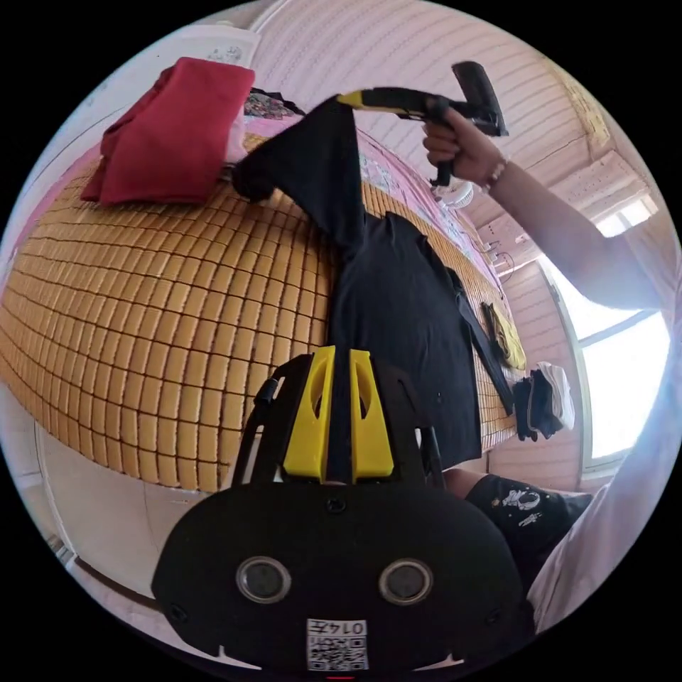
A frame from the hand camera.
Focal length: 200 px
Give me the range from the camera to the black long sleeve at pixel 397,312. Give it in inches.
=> It's roughly 15.0 in from the lens.
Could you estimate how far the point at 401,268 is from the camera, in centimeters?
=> That's 45.0 cm.
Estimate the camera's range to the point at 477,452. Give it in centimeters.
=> It's roughly 40.1 cm from the lens.
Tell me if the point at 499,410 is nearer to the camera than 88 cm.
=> yes
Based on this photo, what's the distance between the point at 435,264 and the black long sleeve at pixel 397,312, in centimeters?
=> Roughly 30.0 cm.
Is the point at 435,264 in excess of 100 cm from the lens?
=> no
